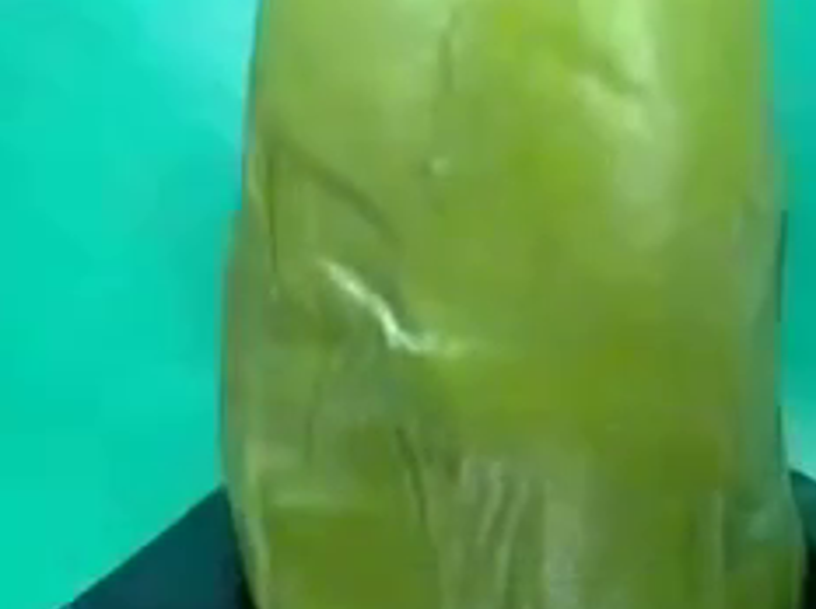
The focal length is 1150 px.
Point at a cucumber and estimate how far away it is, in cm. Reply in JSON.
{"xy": [509, 337], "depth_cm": 7.1}
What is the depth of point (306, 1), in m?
0.073
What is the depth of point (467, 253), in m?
0.071
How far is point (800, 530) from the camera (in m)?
0.087
